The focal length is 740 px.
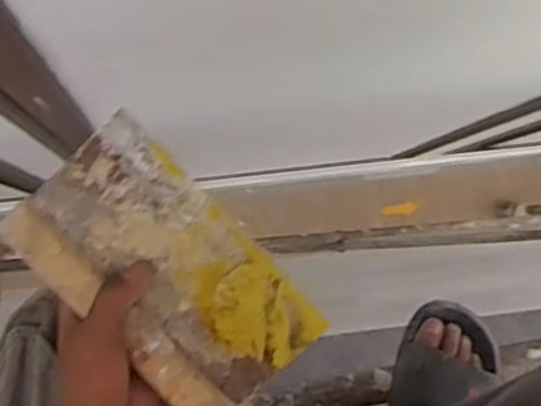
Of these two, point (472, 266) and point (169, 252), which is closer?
point (169, 252)

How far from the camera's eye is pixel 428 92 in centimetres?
188.1

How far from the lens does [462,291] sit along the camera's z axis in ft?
9.151

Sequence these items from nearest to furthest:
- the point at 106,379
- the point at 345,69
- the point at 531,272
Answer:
the point at 106,379 < the point at 345,69 < the point at 531,272

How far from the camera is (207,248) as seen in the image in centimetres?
48.2

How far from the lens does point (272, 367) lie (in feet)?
1.630

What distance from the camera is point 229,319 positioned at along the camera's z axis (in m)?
0.487

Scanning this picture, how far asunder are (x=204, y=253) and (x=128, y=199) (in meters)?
0.061

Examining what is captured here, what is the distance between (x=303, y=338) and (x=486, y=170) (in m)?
2.416

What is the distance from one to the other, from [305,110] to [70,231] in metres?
1.508

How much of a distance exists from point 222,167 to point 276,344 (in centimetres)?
154.4

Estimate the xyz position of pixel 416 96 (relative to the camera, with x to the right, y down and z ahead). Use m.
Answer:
(0.367, -0.268, 1.894)

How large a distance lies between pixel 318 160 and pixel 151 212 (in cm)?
164.3

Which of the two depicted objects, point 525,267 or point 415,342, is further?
point 525,267

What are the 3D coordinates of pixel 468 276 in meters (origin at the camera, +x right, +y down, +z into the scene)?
(0.732, 0.272, 2.769)

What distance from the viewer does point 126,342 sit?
1.580 feet

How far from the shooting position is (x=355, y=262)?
275.9cm

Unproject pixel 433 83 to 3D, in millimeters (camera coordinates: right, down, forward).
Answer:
(400, -294, 1855)

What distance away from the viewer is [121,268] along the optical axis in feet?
1.593

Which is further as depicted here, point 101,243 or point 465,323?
point 465,323

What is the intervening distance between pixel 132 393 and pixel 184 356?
43mm

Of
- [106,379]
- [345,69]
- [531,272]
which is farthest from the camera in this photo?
[531,272]

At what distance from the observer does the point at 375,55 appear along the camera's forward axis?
1.816m
